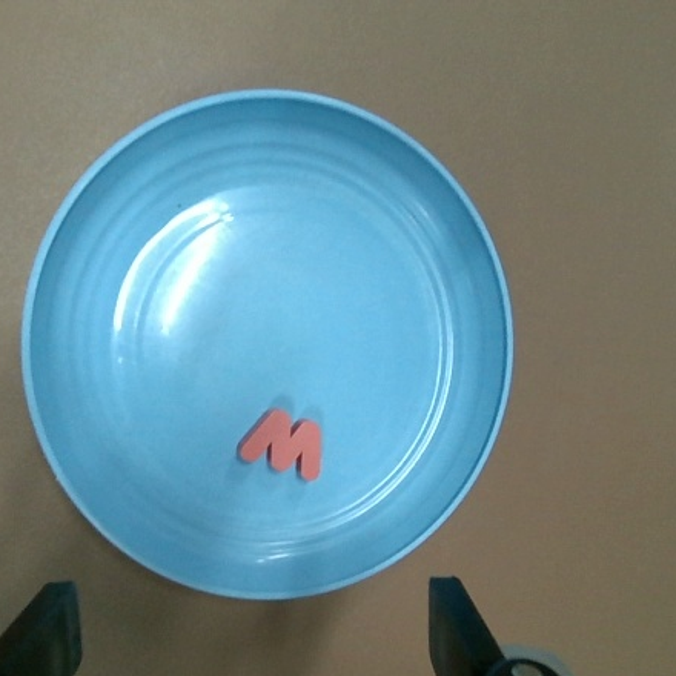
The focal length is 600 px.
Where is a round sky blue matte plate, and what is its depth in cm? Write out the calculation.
Position in the image: (266, 252)
Edge pixels: (266, 91), (266, 598)
Span in pixels = 598 - 91 = 507 px
Real span ≈ 19.6 cm
Depth = focal length × real span / span in pixels = 600 × 19.6 / 507 = 23.2 cm
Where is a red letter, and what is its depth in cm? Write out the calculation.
Position in the image: (289, 444)
Edge pixels: (250, 431), (319, 452)
Span in pixels = √((319 - 250)² + (452 - 431)²) = 72 px
Real span ≈ 3.1 cm
Depth = focal length × real span / span in pixels = 600 × 3.1 / 72 = 25.8 cm
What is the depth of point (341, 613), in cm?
27.1
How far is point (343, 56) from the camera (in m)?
0.262
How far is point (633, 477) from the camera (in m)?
0.317
